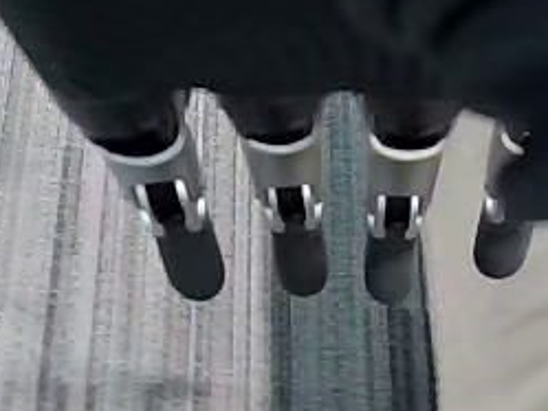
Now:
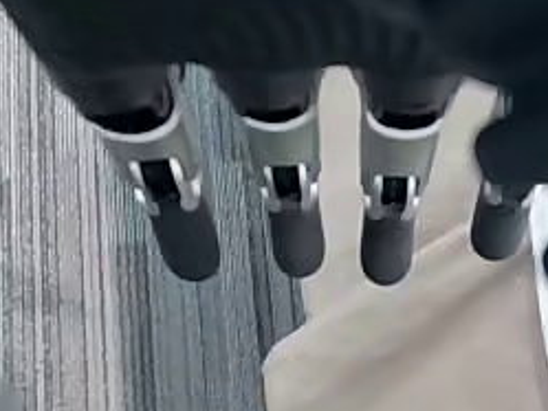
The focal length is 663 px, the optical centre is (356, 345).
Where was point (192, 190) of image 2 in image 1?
on the gripper
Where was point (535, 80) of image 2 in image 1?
on the gripper
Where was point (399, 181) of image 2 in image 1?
on the gripper
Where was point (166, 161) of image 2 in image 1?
on the gripper
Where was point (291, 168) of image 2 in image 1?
on the gripper
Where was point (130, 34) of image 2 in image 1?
on the gripper
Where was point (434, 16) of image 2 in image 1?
on the gripper
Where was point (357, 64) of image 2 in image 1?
on the gripper
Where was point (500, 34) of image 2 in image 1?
on the gripper
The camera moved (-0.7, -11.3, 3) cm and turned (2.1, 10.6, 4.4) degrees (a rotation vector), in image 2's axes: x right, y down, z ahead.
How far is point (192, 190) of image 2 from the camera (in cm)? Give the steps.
Match in image 1: it moves with the camera, so can't triangulate
Depth by eye ≈ 14.1 cm
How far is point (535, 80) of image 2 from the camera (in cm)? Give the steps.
Match in image 1: it moves with the camera, so can't triangulate
Depth by eye ≈ 6.2 cm
